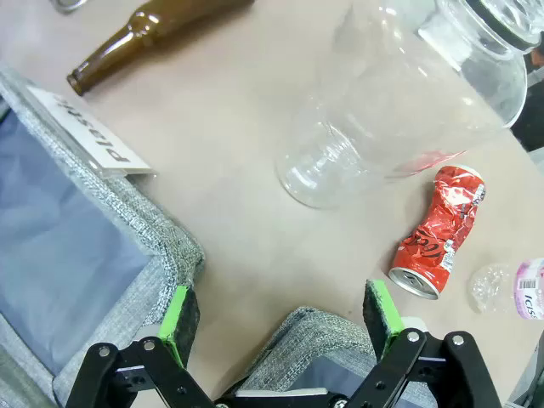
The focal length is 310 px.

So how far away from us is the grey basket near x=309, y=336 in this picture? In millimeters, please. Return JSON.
{"result_mm": 170}
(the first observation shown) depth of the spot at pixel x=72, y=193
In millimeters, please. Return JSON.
{"result_mm": 232}
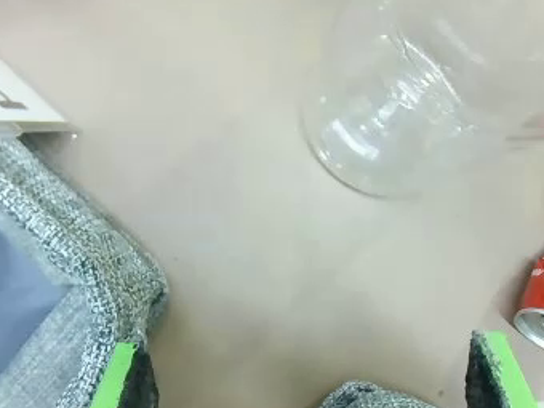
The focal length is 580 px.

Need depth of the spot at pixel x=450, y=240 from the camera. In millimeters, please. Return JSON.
{"result_mm": 266}
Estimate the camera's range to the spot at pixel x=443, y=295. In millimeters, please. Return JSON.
{"result_mm": 263}
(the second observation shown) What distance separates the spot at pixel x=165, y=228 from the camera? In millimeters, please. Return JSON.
{"result_mm": 253}
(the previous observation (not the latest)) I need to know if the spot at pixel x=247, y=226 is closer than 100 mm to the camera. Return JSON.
{"result": false}
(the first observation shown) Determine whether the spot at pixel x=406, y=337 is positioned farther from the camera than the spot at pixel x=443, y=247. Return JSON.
{"result": false}
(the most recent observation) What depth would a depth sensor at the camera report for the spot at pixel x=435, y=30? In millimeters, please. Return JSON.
{"result_mm": 278}
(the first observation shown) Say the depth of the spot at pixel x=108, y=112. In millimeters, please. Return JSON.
{"result_mm": 249}
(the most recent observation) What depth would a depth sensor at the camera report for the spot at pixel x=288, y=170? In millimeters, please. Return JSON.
{"result_mm": 261}
